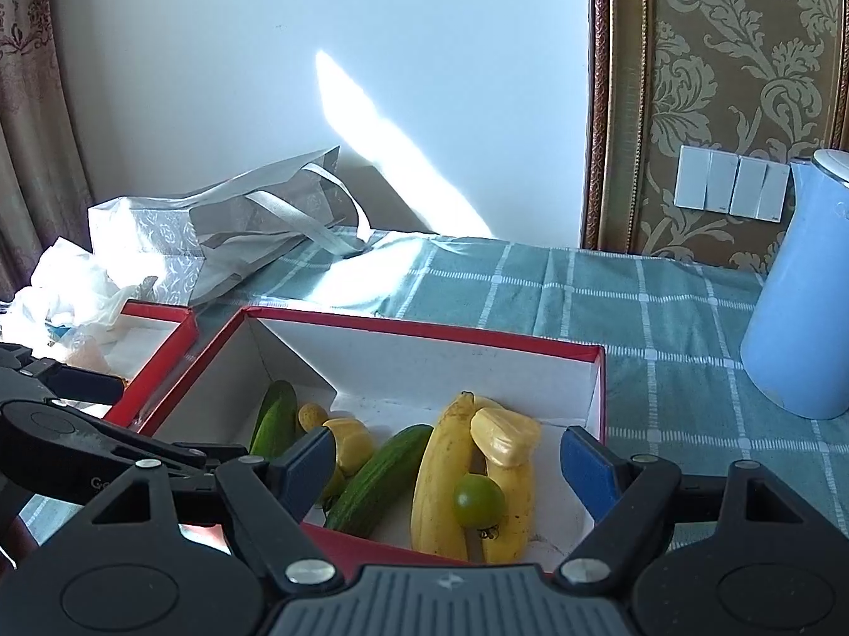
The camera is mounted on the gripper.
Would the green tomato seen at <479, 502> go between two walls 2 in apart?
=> Yes
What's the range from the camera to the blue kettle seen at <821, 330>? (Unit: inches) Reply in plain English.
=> The camera is separated from the blue kettle seen at <821, 330> by 12.5 in.
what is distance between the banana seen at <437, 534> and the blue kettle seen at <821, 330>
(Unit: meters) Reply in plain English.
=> Going straight from the banana seen at <437, 534> to the blue kettle seen at <821, 330> covers 0.361 m.
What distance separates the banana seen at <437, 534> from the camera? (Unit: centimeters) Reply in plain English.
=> In camera coordinates, the banana seen at <437, 534> has a depth of 27.5 cm.
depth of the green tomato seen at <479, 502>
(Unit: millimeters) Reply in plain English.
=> The camera is separated from the green tomato seen at <479, 502> by 269 mm.
